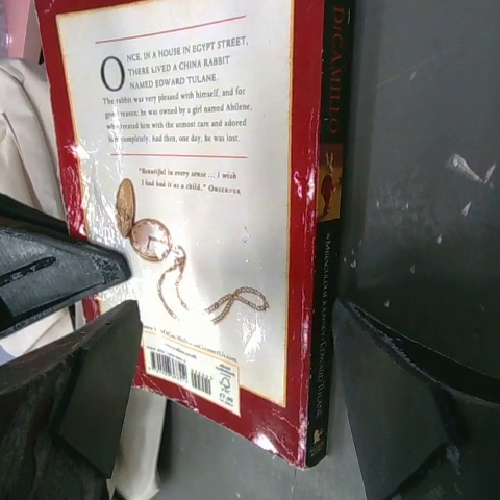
Operator: Tell me whether the book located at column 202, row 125 sits left of the fingers.
Robot: Yes
Operator: How far does the hand need to go straight ahead to be even with the book? I need it in inches. Tell me briefly.
Robot: Approximately 2.2 inches.
